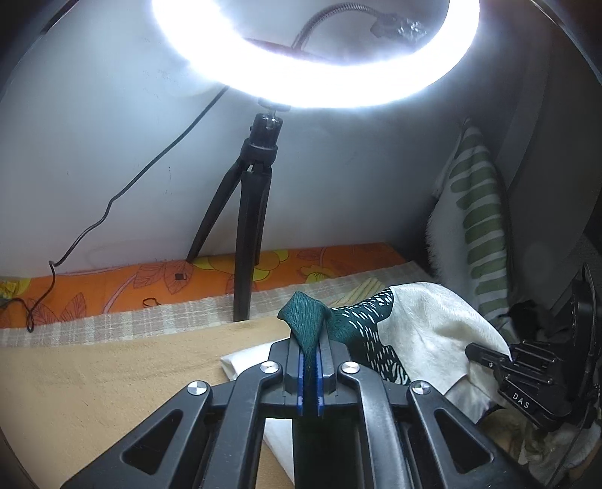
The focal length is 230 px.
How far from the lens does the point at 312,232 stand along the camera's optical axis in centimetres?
38.7

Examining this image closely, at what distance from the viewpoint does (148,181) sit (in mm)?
179

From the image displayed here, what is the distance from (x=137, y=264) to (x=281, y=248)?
0.734 ft

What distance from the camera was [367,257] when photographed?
462 millimetres

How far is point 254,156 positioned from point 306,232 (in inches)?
8.34

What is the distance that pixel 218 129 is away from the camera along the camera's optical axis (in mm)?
180

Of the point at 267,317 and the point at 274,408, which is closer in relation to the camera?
the point at 274,408

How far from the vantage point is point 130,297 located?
0.657 feet

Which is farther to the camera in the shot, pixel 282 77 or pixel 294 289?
pixel 294 289

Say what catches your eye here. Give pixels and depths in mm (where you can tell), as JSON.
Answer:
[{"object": "tan blanket", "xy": [93, 376]}, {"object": "tripod", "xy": [248, 211], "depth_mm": 193}]

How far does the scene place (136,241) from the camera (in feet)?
0.70

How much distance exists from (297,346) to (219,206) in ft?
0.58

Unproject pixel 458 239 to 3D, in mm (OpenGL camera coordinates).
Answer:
(357, 39, -444)

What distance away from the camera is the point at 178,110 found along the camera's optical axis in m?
0.15

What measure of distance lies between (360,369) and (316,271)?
287 mm

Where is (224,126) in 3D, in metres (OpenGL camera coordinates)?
(-0.073, 0.121, -0.180)

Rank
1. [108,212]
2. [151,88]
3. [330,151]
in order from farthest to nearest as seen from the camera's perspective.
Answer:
[330,151], [108,212], [151,88]

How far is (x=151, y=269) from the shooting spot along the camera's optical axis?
0.24 meters
